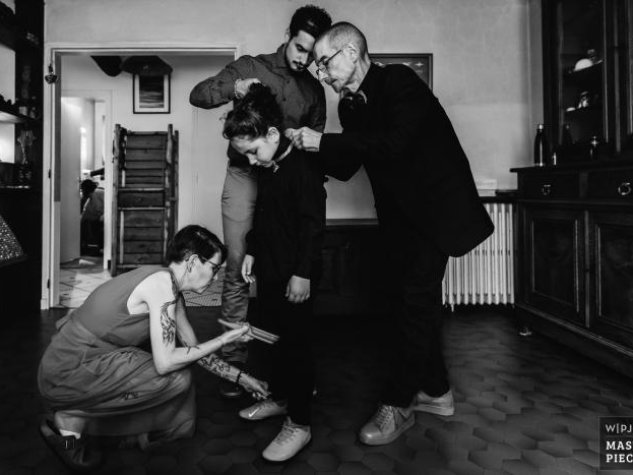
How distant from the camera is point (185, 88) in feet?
20.8

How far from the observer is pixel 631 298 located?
81.6 inches

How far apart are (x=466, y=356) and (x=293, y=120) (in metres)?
1.62

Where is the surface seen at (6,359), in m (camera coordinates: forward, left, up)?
(2.47, 1.69, -0.67)

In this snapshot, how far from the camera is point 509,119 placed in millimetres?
3696

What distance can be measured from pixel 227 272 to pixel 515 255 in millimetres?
2041

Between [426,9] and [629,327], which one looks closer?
[629,327]

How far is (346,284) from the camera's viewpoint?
328 cm

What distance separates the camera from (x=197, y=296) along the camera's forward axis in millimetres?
4284

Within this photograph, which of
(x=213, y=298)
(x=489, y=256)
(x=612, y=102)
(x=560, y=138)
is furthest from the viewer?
(x=213, y=298)

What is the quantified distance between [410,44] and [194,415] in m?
3.19

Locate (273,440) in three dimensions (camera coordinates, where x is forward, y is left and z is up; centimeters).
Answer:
(153, 14, -69)

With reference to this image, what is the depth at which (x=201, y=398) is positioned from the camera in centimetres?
201

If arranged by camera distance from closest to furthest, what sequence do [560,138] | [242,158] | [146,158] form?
1. [242,158]
2. [560,138]
3. [146,158]

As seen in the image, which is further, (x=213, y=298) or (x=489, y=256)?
(x=213, y=298)

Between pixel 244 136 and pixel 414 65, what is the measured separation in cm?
255

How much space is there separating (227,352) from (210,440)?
0.49 m

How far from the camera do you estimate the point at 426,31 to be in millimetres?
3622

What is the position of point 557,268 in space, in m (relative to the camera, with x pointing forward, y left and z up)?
(2.61, -1.40, -0.18)

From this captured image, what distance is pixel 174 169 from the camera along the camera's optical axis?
6007 mm

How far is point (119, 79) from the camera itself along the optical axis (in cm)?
628

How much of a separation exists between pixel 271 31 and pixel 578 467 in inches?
134

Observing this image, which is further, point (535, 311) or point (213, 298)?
point (213, 298)
